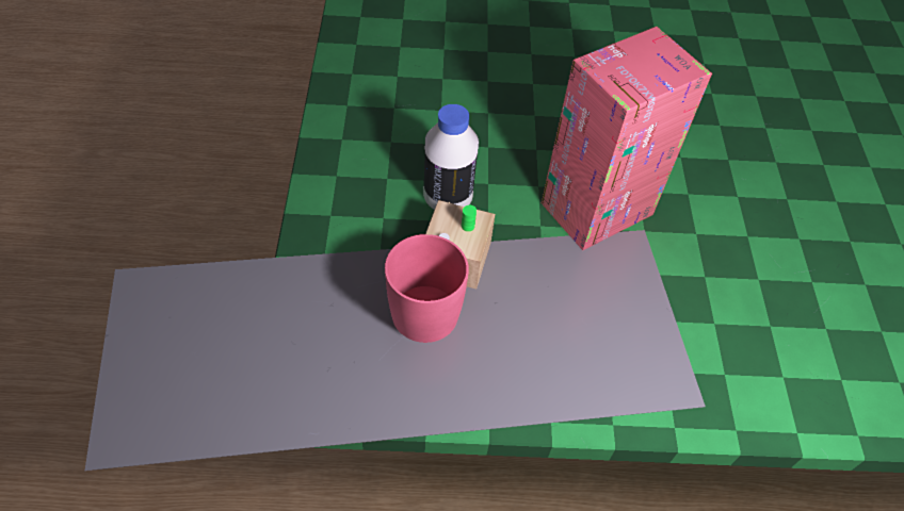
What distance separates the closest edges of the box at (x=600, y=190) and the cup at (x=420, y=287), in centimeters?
14.4
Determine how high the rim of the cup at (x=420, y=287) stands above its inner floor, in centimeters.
7.7
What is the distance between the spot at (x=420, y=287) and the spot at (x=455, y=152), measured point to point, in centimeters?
13.8
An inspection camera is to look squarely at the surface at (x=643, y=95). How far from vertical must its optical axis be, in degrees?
1
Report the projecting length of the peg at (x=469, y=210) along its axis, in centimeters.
2.5
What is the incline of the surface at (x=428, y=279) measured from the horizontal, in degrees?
84
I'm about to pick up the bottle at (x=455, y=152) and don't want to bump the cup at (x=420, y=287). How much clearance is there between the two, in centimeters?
9.2
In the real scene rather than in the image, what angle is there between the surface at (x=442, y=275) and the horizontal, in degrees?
85
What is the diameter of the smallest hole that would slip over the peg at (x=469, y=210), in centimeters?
1.4
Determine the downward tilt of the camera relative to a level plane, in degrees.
54
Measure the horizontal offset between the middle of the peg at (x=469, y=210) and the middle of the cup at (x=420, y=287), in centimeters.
8.2
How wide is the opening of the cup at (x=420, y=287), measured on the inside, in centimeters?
7.1
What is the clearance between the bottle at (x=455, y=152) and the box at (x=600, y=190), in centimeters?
7.5
